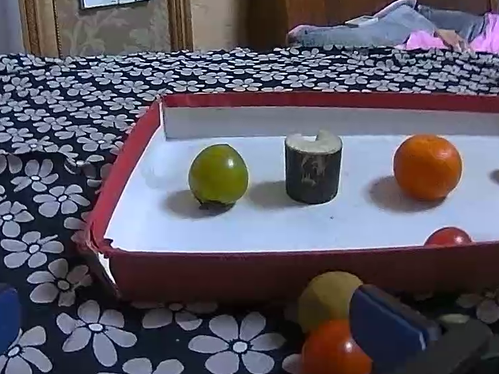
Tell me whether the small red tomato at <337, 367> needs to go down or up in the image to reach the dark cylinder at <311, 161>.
up

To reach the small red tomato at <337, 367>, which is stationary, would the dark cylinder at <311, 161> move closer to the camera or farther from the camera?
closer

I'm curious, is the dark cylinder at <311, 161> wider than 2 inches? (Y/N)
N

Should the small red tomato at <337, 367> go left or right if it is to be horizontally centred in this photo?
left

